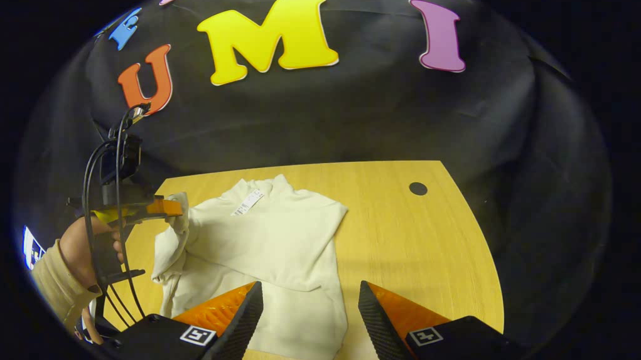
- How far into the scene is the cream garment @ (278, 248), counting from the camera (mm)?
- The cream garment @ (278, 248) sits about 417 millimetres away.
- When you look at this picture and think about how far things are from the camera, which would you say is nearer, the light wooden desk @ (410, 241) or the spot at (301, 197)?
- The light wooden desk @ (410, 241) is closest.
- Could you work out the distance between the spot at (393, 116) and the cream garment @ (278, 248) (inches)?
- Straight line: 20.7 inches.
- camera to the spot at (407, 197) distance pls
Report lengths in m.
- Close to 0.522 metres.
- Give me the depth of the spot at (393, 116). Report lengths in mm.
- About 561 millimetres.
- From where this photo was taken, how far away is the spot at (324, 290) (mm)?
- It's about 319 millimetres away.
